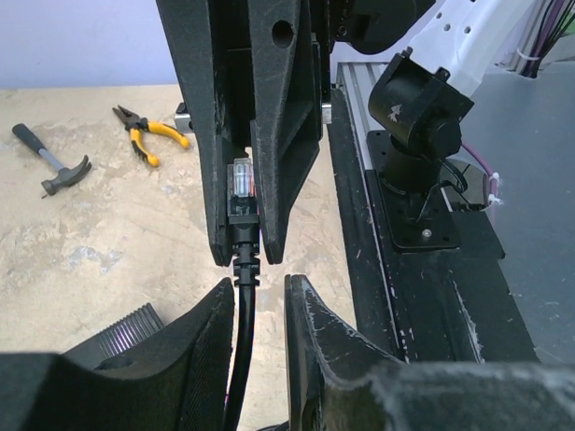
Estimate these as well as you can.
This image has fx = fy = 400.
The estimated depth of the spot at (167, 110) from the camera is 0.601 m.
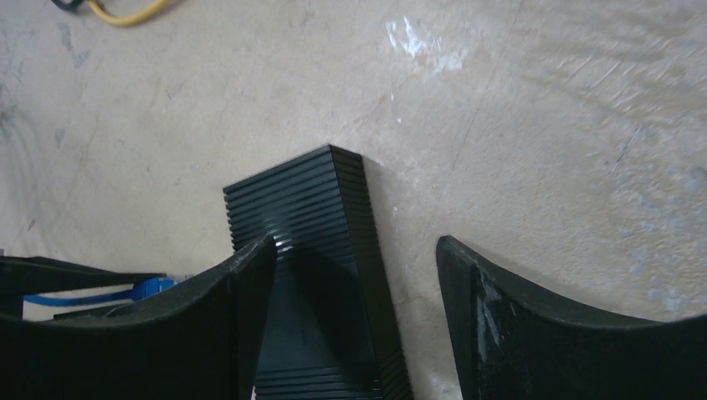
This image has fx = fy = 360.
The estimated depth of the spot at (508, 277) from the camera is 0.110 m.
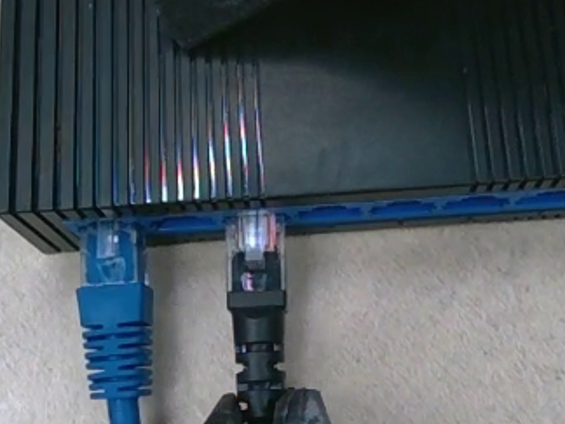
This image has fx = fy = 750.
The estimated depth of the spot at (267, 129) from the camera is 0.142 m.
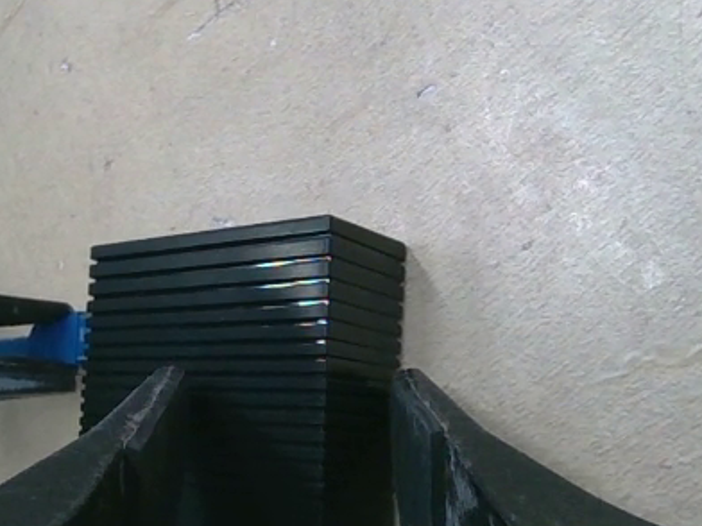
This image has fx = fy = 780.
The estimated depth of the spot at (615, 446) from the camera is 0.133 m.
